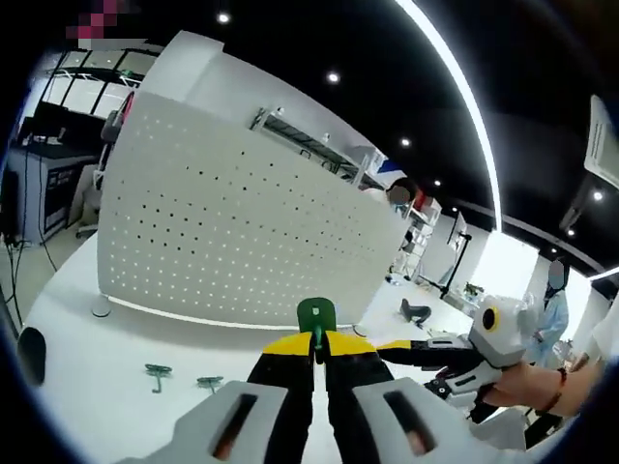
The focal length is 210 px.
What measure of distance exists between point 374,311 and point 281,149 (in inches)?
29.01

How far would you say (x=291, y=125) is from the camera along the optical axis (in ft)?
6.703

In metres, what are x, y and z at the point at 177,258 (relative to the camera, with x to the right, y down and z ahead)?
(-0.232, 0.037, 0.288)

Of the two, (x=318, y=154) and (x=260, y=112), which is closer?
(x=260, y=112)

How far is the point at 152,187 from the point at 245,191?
0.515 feet

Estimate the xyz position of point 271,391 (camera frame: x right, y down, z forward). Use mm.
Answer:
(-15, 53, 54)

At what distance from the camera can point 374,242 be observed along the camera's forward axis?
514 millimetres

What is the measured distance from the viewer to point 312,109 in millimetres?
2609

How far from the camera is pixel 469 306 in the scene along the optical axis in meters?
2.416

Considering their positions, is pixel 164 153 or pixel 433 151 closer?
pixel 164 153

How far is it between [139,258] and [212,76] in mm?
2750

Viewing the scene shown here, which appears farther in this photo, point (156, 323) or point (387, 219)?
point (387, 219)

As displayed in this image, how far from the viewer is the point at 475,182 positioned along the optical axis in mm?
3163

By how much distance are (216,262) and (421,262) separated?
5480 millimetres

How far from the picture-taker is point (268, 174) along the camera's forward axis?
323 millimetres

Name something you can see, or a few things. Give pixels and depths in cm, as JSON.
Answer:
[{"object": "green hook", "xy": [316, 315], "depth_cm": 12.2}, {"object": "pegboard", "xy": [242, 242], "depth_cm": 34.1}]

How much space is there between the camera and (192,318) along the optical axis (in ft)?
1.119

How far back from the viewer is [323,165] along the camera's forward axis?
3052 mm
